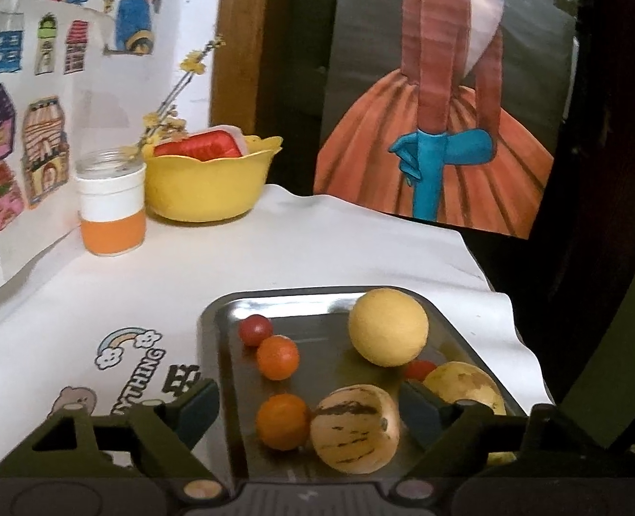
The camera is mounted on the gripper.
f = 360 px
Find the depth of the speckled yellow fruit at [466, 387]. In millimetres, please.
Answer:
approx. 177 millimetres
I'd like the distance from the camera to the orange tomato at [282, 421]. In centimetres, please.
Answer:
approx. 17.9 centimetres
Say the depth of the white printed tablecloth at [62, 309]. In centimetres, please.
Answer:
approx. 26.4 centimetres
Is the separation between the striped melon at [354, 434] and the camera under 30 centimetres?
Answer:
yes
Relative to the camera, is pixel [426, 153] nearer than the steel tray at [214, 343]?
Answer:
no
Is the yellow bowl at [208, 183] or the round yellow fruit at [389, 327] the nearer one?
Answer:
the round yellow fruit
